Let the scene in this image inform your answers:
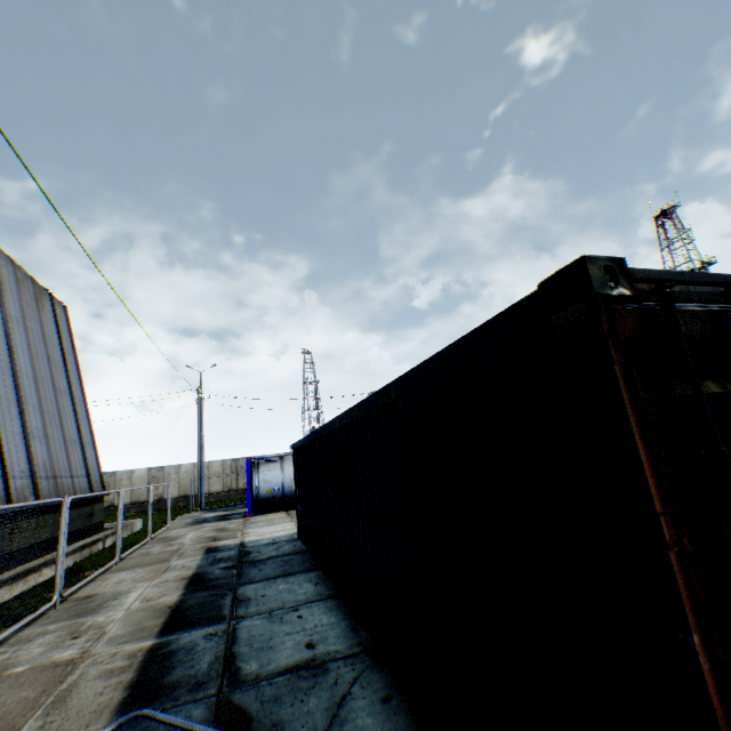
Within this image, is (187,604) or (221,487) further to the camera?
(221,487)

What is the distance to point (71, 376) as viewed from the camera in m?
16.8

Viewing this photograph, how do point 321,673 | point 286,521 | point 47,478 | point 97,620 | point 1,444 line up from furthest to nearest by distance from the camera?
point 286,521, point 47,478, point 1,444, point 97,620, point 321,673

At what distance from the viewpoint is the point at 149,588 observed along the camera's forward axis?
26.7ft

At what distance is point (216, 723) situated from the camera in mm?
3461

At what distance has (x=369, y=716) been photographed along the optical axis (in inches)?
130

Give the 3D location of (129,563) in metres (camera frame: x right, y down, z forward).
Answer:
(-7.11, 5.97, 11.02)

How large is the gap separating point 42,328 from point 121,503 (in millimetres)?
9139

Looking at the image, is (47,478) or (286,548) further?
(47,478)

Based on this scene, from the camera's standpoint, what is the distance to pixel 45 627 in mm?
6520

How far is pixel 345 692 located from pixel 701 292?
454cm

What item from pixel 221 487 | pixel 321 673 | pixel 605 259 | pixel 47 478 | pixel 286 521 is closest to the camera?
pixel 605 259

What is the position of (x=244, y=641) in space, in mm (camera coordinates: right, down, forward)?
(-1672, 3827, 5070)

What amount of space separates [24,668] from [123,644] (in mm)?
1180

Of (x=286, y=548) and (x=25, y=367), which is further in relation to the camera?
(x=25, y=367)

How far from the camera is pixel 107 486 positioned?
1223 inches

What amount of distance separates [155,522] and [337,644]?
794 inches

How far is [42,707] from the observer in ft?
13.3

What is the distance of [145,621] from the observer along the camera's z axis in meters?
6.22

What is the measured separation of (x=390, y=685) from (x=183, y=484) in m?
34.2

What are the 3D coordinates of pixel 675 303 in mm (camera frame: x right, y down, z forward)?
(1557, -313, 1835)

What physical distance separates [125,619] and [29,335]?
12755mm

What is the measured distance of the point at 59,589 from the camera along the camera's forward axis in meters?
7.62
